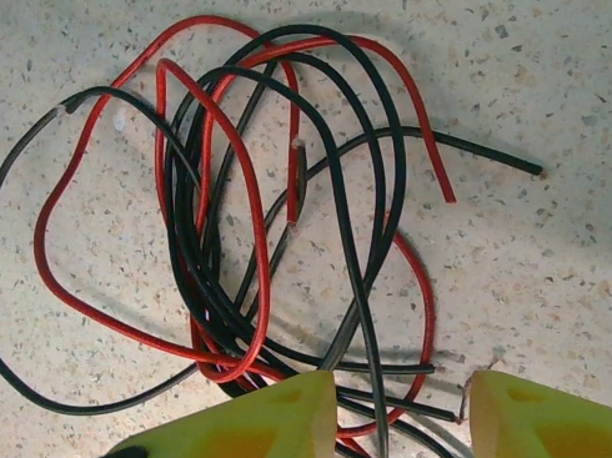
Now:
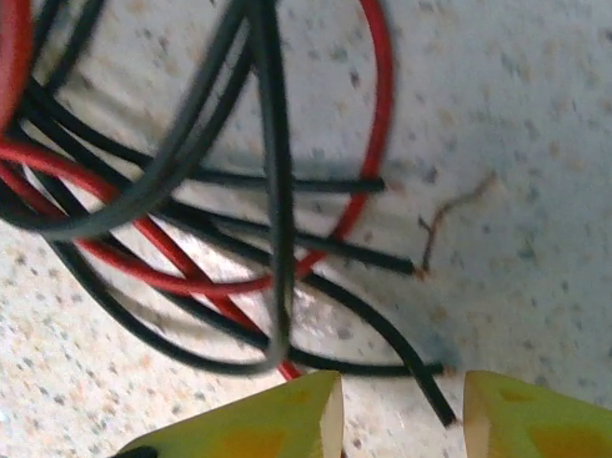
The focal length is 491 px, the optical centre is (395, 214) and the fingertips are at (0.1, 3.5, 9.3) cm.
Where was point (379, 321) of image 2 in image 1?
[439, 448]
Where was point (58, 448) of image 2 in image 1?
out of view
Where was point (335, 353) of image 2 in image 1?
out of view
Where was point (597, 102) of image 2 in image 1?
[549, 315]
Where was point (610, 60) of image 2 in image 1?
[552, 291]
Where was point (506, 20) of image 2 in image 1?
[492, 272]
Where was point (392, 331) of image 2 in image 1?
[447, 454]
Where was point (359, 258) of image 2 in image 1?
[424, 411]
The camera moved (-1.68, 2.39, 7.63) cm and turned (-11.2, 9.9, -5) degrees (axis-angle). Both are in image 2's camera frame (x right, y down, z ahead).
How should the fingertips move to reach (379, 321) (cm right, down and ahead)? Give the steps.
In image 1: (439, 448)
Lens distortion: small
Corrected for the turn = (439, 448) rotated by (11.2, -9.9, 5) degrees = (338, 338)
Shift in x = 338 - 379 = -41 px
Pixels from centre = 338 - 395 = -57 px
Depth = (focal length * move right - pixels from centre * move ahead) / shift = (491 * (-1.68) - (-57) * 7.63) / (-41) = (-824.88 - (-434.91)) / (-41) = -389.97 / (-41) = 9.5 cm
Right of the camera = (x - centre x) * depth / focal length = (379 - 395) * 9.5 / 491 = -0.3 cm
Down from the camera = (y - centre y) * depth / focal length = (321 - 214) * 9.5 / 491 = 2.1 cm
Offset = (right, down, depth) - fingertips = (-0.3, 2.1, 9.5) - (0.1, 3.5, 9.3) = (-0.4, -1.4, 0.2) cm
Between the fingers? maybe
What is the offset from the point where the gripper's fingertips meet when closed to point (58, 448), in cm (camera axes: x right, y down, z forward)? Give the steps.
In image 1: out of view, so can't triangulate
Depth ~ 12.9 cm
Right of the camera ~ -9.0 cm
Down from the camera ~ 6.2 cm
Offset = (right, down, depth) - fingertips = (-9.0, 6.2, 12.9) - (0.1, 3.5, 9.3) = (-9.1, 2.7, 3.6) cm
Between the fingers? no
